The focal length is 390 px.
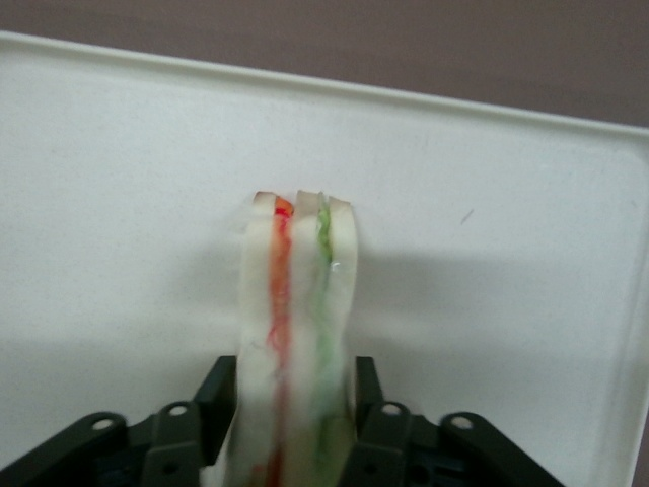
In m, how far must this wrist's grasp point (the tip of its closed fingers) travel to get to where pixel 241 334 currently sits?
0.03

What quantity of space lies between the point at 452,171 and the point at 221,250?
0.399 ft

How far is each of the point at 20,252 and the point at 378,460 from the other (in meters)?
0.20

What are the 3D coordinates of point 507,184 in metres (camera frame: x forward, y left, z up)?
(0.201, -0.092, 0.033)

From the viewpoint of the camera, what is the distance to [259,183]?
7.52 inches

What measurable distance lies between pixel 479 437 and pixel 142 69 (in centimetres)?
20.1

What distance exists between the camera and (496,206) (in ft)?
0.66

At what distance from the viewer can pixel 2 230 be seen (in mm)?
187

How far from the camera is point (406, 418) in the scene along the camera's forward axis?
4.39 inches

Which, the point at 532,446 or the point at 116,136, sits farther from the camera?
the point at 532,446

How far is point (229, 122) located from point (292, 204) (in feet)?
0.16

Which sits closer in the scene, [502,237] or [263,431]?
[263,431]

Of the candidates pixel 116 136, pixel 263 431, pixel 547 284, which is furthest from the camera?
pixel 547 284

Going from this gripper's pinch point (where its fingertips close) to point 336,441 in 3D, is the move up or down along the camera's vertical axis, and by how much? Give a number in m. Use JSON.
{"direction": "down", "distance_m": 0.026}

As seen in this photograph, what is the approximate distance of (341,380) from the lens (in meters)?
0.17

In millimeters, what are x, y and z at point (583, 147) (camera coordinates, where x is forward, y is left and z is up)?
(202, -132, 52)

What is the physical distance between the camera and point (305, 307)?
0.542 feet

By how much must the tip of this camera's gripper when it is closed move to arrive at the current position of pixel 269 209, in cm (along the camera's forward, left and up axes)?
(1.0, 1.3, 7.0)

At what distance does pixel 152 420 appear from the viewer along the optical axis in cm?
11.8

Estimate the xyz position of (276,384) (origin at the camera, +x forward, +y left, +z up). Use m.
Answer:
(0.158, 0.020, -0.054)

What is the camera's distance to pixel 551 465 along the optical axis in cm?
21.6

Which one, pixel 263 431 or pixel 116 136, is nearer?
pixel 263 431

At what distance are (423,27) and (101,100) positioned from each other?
0.16 meters

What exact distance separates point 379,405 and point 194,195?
12.9cm

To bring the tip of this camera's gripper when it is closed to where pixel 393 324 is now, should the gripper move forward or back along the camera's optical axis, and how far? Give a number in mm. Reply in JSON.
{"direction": "forward", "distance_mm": 39}

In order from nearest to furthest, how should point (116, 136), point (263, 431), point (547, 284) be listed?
point (263, 431), point (116, 136), point (547, 284)

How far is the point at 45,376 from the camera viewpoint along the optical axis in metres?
0.19
